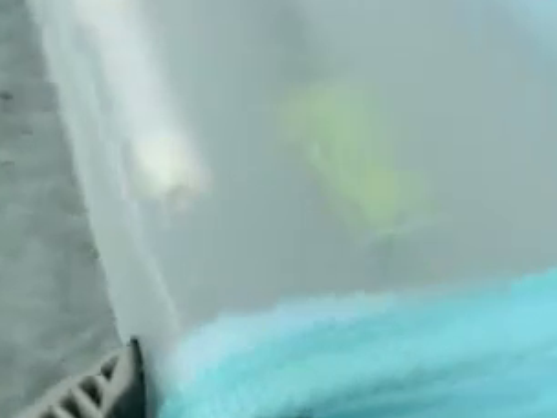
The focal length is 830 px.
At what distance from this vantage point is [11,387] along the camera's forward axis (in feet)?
0.564

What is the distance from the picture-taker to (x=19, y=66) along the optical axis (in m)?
0.206

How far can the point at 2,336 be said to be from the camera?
0.176 meters

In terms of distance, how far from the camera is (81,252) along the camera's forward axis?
188 millimetres
